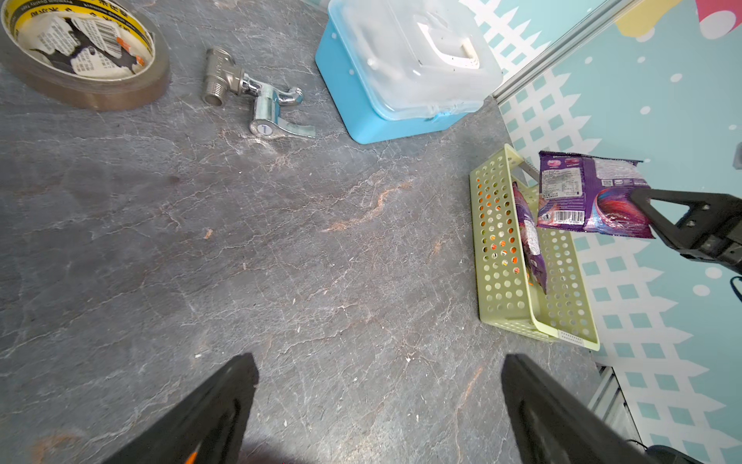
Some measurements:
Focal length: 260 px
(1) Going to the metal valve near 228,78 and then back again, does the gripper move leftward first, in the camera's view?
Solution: yes
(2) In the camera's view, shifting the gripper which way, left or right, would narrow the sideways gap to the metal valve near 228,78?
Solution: left
